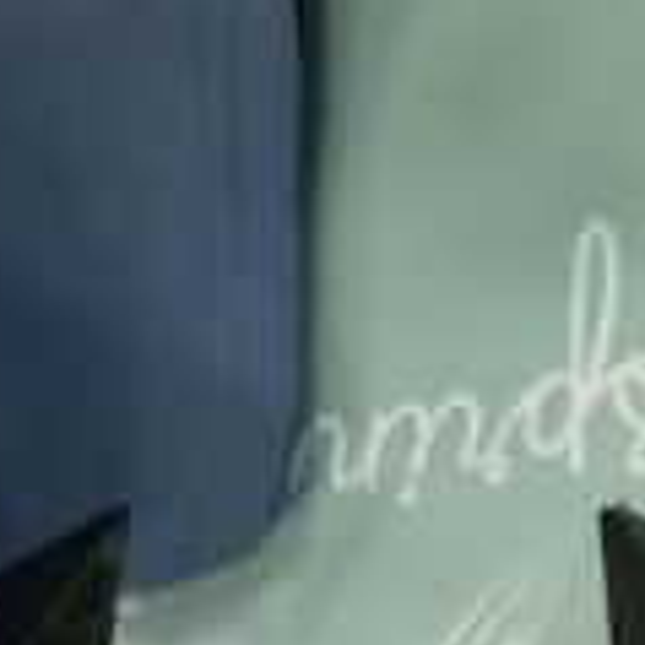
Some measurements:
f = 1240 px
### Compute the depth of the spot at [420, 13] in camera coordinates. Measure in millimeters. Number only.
223

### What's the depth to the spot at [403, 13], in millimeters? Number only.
224

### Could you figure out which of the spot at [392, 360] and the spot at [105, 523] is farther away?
spot at [392, 360]

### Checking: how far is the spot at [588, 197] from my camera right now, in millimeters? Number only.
215

